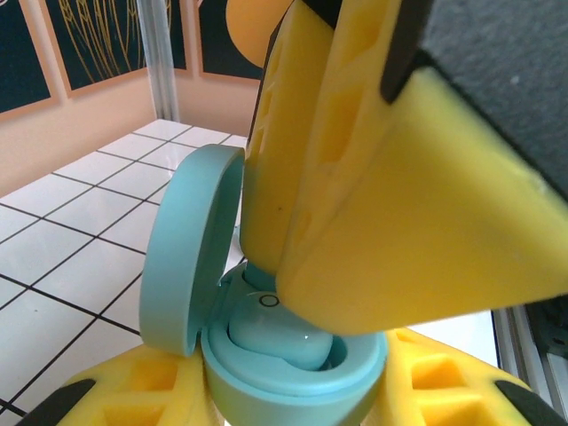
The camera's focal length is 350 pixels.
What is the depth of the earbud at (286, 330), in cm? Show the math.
True size ≈ 2.0 cm
Opposite edges: (232, 311), (330, 346)
Size in pixels = √((330 - 232)² + (346 - 311)²) = 104 px
Distance = focal length · true size / size in pixels = 350 · 2.0 / 104 = 6.7 cm
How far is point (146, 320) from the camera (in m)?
0.058
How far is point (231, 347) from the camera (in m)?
0.065
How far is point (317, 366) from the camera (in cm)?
6.6
